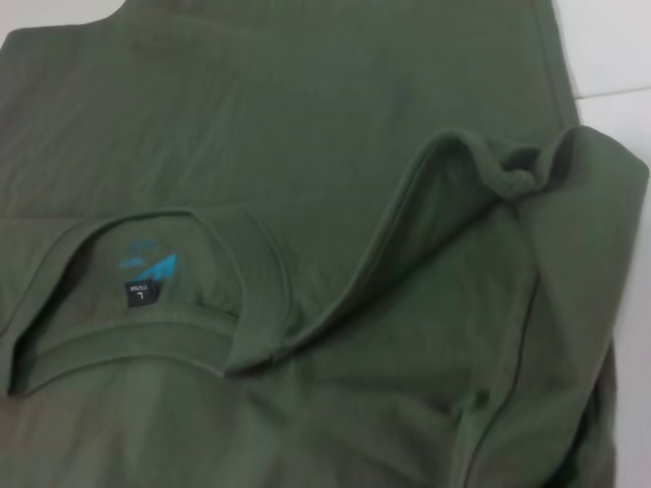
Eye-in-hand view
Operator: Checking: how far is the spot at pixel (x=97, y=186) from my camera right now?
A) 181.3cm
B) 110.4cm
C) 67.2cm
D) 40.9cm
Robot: D)
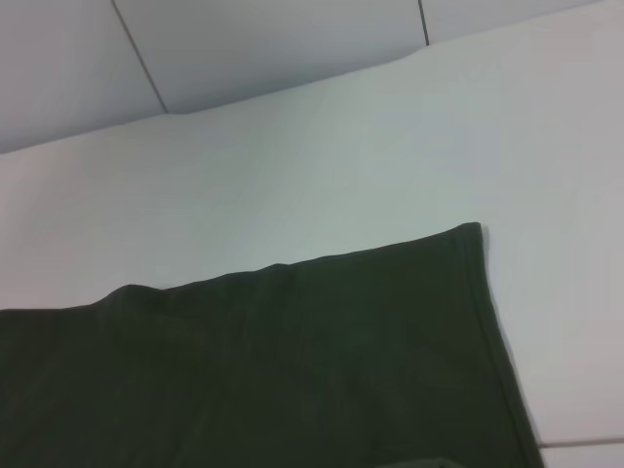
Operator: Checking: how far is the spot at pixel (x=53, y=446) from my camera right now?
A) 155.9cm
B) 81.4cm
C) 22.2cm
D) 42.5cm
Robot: D)
